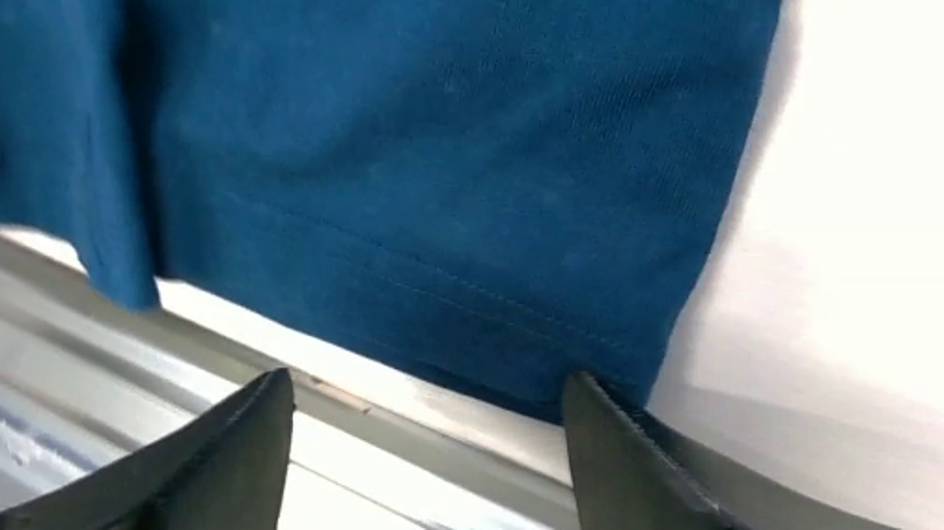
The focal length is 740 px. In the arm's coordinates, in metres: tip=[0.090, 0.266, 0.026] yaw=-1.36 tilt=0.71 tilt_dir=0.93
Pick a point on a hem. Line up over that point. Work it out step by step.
Hem: at (437, 310)
Where the gripper would land: (467, 359)
Error right in the image ~ -0.007 m
Error up in the image ~ 0.011 m
Image right, in the arm's axes = (cos(yaw), sin(yaw)) = (cos(-1.36), sin(-1.36)) = (0.209, -0.978)
Image up, in the arm's axes = (-sin(yaw), cos(yaw)) = (0.978, 0.209)
Move = error right * image right + error up * image up = -0.007 * (0.209, -0.978) + 0.011 * (0.978, 0.209) = (0.009, 0.009) m
Target = tip + move = (0.090, 0.266) + (0.009, 0.009) = (0.099, 0.275) m
Distance to move = sqrt(0.009**2 + 0.009**2) = 0.013 m
Already lined up (within 0.02 m)? 0.013 < 0.02, so yes
